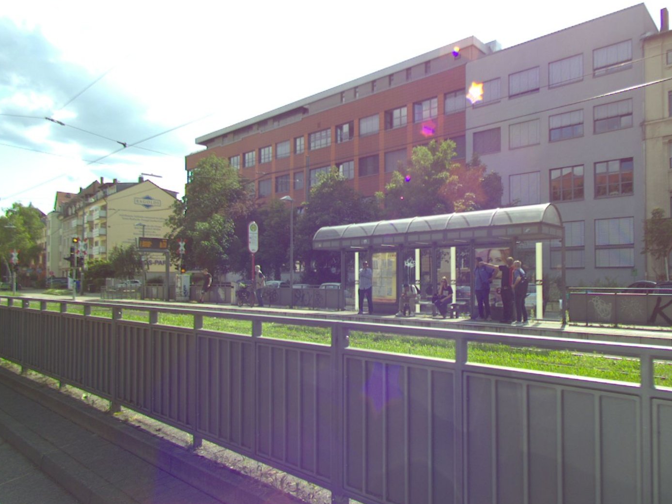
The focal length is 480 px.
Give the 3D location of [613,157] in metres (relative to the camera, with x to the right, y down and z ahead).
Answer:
(20.40, -6.78, 34.43)

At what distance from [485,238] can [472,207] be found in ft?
50.0

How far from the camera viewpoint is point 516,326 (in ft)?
38.0

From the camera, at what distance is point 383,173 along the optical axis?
49.9 metres

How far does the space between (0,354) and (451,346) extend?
8182 mm

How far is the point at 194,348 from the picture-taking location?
1091cm

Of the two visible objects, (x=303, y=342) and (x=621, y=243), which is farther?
(x=621, y=243)

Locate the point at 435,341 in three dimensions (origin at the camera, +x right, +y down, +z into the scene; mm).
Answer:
(2337, 2051, 11146)

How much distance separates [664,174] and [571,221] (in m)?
6.83

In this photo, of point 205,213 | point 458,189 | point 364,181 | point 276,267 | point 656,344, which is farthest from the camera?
point 364,181

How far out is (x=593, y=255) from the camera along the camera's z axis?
115 feet

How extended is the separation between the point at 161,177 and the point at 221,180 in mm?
18560

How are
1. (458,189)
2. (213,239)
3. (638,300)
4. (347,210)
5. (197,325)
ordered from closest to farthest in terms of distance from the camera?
1. (638,300)
2. (197,325)
3. (458,189)
4. (347,210)
5. (213,239)

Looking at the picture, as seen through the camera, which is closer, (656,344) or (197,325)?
(656,344)

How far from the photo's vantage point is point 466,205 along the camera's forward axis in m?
27.0

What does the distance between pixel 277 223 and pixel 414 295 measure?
26.4 m

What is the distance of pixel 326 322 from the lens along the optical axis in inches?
607

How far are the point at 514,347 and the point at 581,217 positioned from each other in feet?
97.0

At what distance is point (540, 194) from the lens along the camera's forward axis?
3816 centimetres

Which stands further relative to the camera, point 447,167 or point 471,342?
point 447,167

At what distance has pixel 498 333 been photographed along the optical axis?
443 inches

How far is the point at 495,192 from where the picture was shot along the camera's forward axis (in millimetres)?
28406

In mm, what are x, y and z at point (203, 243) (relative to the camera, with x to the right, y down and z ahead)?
(-10255, -676, 38526)
